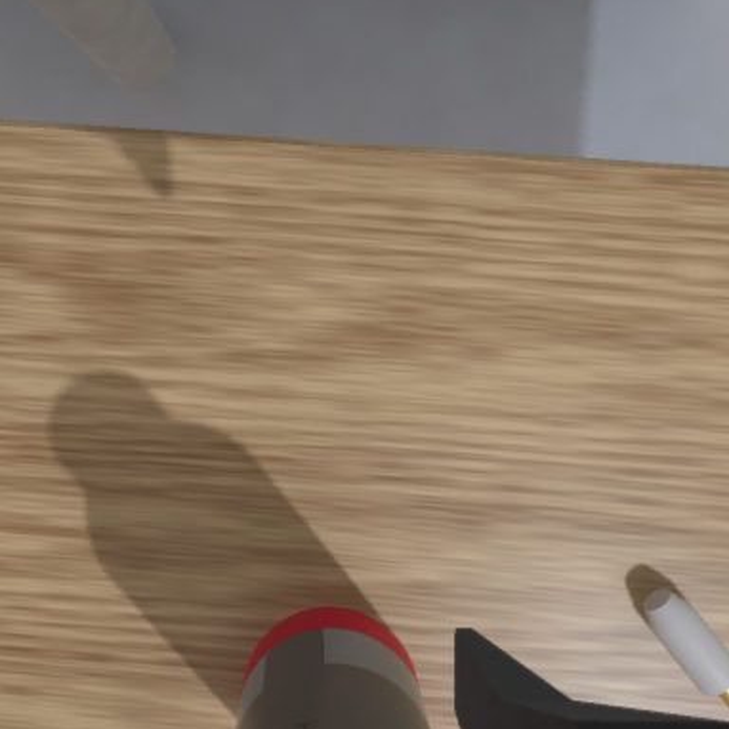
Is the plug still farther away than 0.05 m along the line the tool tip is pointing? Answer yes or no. yes
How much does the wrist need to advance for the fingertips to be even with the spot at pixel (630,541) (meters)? about 0.117 m
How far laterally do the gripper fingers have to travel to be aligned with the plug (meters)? right 0.124 m
